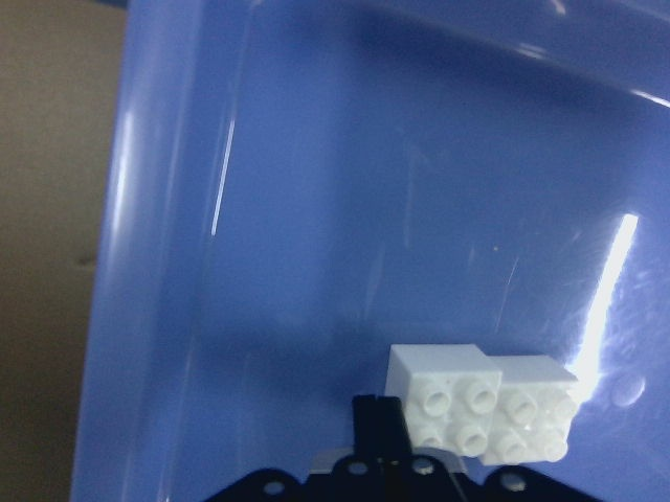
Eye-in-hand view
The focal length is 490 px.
Q: Looking at this photo, is pixel (291, 209) or pixel (565, 340) farther from where the picture was taken?
A: pixel (565, 340)
Q: Is it pixel (527, 202) or pixel (43, 190) that's closer to the camera?
A: pixel (43, 190)
Q: Which one is more in the foreground, pixel (192, 98) or pixel (47, 411)?
A: pixel (192, 98)
Q: depth of pixel (643, 195)
Report lengths in m.
A: about 0.171 m
